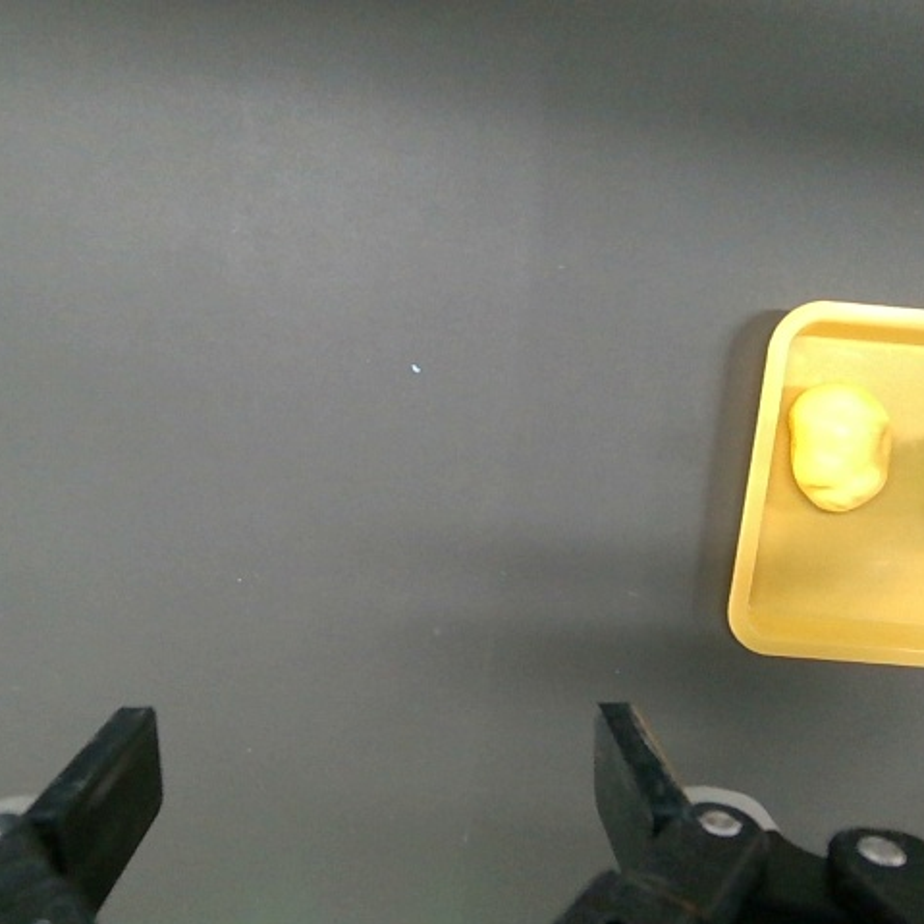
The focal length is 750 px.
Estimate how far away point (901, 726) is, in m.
0.604
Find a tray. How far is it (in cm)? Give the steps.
Pixel: (907, 579)
Edges: (881, 663), (908, 309)
Apparent size = sqrt((908 - 881)^2 + (663 - 309)^2) = 355 px
True size: about 26.4 cm
Distance = focal length * true size / apparent size = 750 * 26.4 / 355 = 55.8 cm
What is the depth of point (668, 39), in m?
0.522
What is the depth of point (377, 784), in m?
0.617
